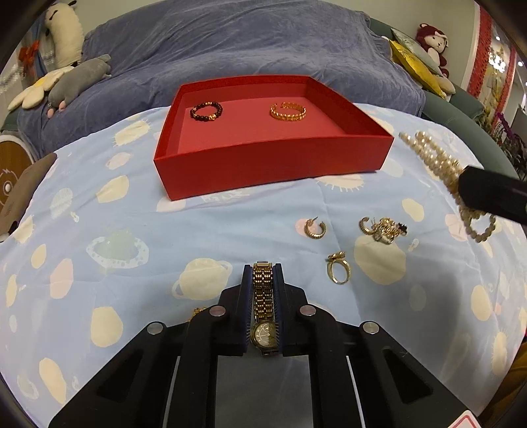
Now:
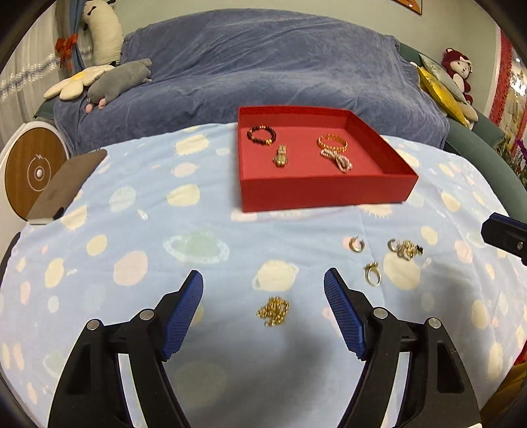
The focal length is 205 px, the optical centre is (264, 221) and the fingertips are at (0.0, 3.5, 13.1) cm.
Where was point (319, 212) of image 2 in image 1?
[265, 190]
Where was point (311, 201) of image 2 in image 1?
[254, 177]
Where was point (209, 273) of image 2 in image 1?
[125, 280]
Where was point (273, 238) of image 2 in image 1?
[202, 229]
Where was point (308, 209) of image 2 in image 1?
[251, 188]
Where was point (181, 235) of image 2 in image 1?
[103, 236]
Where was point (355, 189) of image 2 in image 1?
[312, 157]
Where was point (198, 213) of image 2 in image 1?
[122, 207]
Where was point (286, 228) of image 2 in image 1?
[220, 215]
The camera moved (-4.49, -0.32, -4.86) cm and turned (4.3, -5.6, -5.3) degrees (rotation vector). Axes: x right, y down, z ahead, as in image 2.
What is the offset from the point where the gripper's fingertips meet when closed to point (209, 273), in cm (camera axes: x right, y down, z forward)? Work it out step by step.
Same point in image 1: (125, 280)
Lens distortion: too large to triangulate
Estimated depth ≈ 18.1 cm
Right of the camera ≈ -5.1 cm
Down from the camera ≈ 4.9 cm
From the fingertips = (right, down, depth) − fingertips = (-5.1, 4.9, 18.1) − (0.0, 3.5, 13.1) = (-5.1, 1.4, 5.0) cm
Would closing now pinch that exact spot? no
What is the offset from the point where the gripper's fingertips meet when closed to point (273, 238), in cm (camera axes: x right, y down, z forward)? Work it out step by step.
Same point in image 1: (202, 229)
Lens distortion: small
Corrected for the turn = (202, 229) rotated by (-4.3, 5.6, 5.3) degrees = (222, 239)
Parallax in x = 222 − 273 = -51 px
Pixels from centre = 222 − 264 = -42 px
Depth = (focal length × move right − pixels from centre × move ahead) ÷ parallax = (205 × (-4.49) − (-42) × (-4.86)) ÷ (-51) = (-920.45 − 204.12) ÷ (-51) = -1124.57 ÷ (-51) = 22.1 cm
Right of the camera = (x − centre x) × depth ÷ focal length = (273 − 264) × 22.1 ÷ 205 = 1.0 cm
Down from the camera = (y − centre y) × depth ÷ focal length = (238 − 221) × 22.1 ÷ 205 = 1.8 cm
From the fingertips = (right, down, depth) − fingertips = (1.0, 1.8, 22.1) − (0.0, 3.5, 13.1) = (1.0, -1.7, 9.0) cm
Would closing now pinch that exact spot? no
